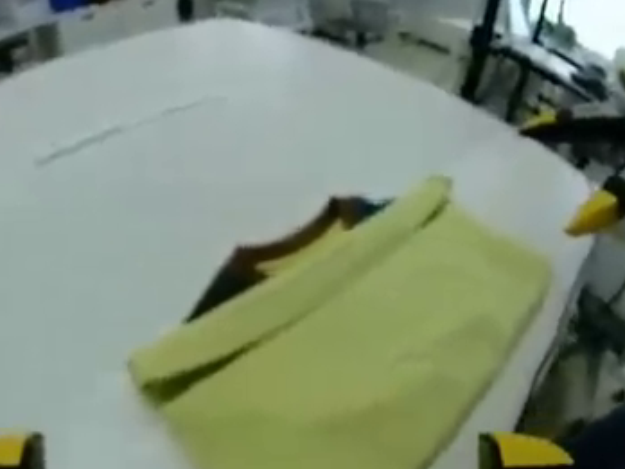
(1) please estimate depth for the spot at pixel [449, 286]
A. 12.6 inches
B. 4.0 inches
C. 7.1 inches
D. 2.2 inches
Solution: A. 12.6 inches
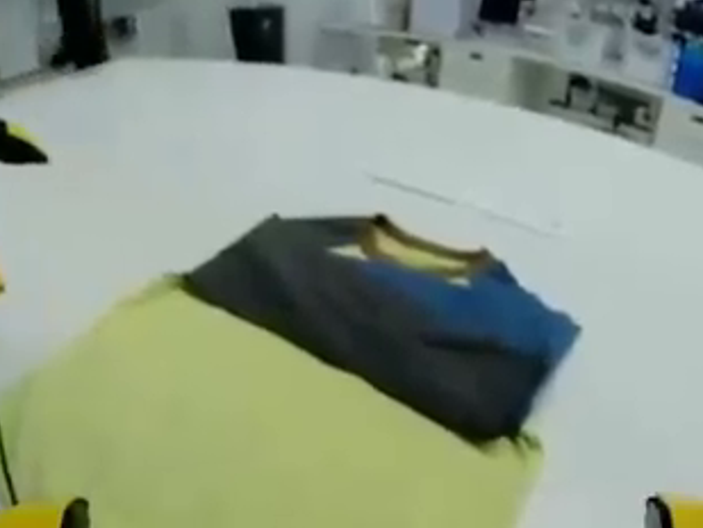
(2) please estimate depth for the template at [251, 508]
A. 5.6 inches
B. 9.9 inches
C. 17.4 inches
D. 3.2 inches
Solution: B. 9.9 inches
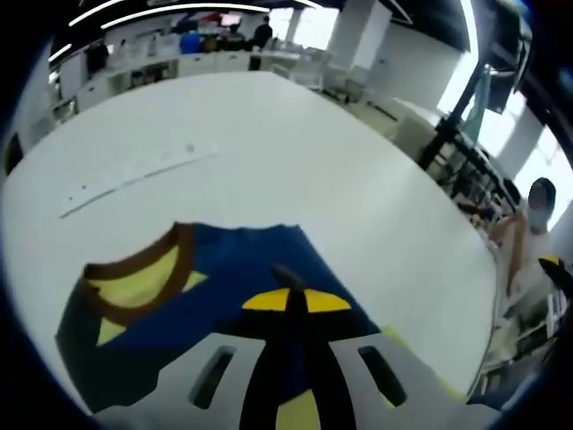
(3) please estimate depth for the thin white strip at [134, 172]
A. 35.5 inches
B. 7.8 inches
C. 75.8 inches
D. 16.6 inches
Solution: B. 7.8 inches
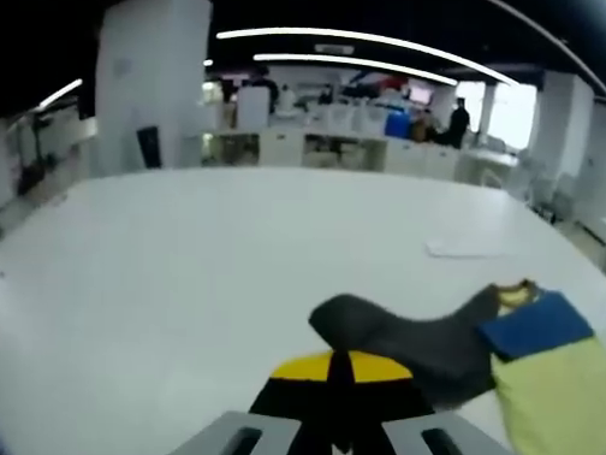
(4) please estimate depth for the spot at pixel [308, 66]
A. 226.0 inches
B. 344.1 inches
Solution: A. 226.0 inches
